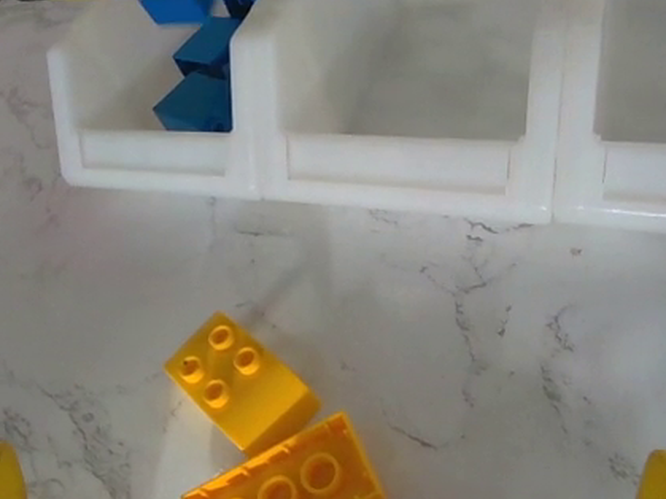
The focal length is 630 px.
After a horizontal mirror of the image, is the blue brick at (x=197, y=105) found to the left or right of the yellow brick at (x=307, y=487)?
Right.
Suppose the picture is mirrored left-to-right. Is the blue brick at (x=197, y=105) then to the left or right of the yellow brick at (x=307, y=487)?
Right.
With fake shallow focus locked on the nearest part of the scene, which of the yellow brick at (x=307, y=487) or the blue brick at (x=197, y=105) would look softer?
The blue brick.
